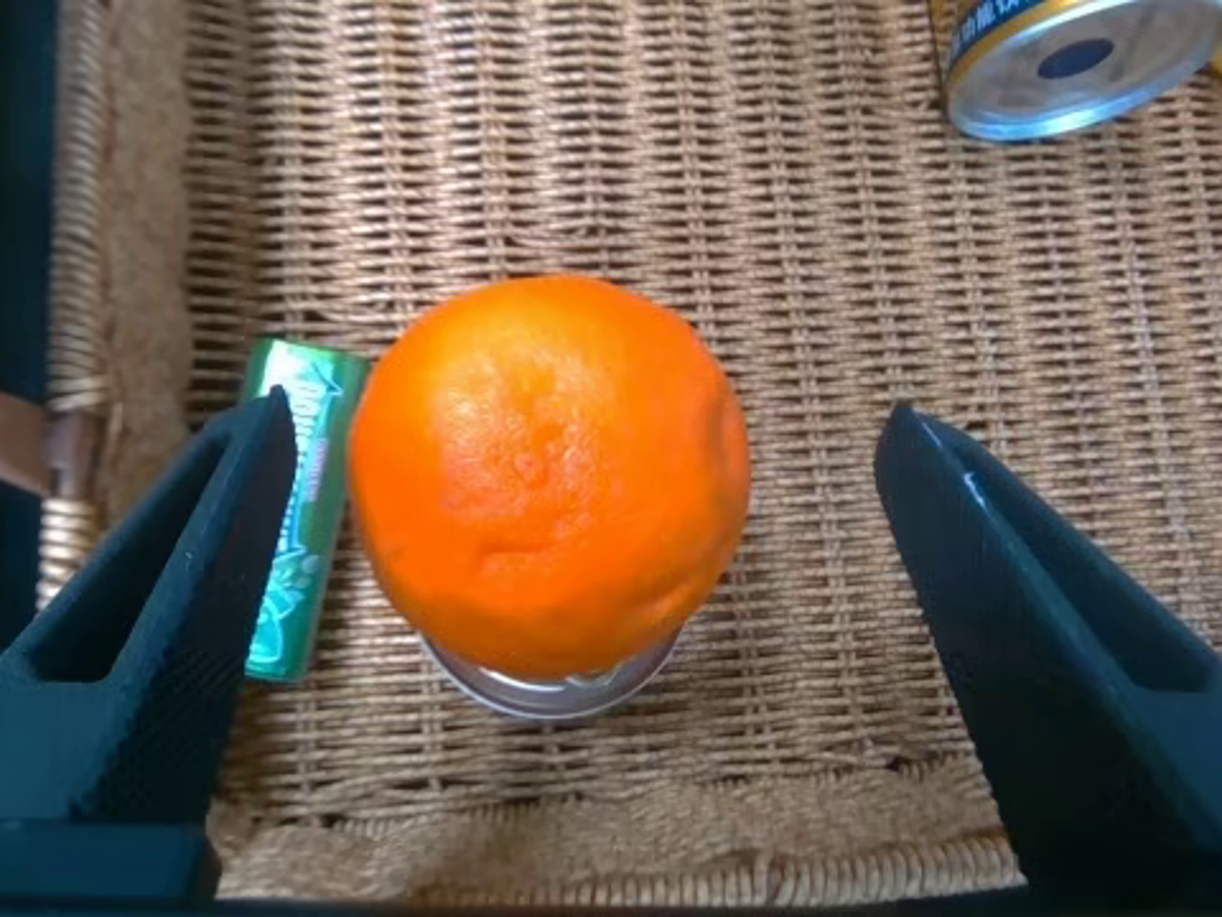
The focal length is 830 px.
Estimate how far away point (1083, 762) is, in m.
0.081
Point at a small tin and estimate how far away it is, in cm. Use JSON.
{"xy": [1052, 62], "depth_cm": 22.8}
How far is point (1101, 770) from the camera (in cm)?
7.8
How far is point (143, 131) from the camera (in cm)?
19.5
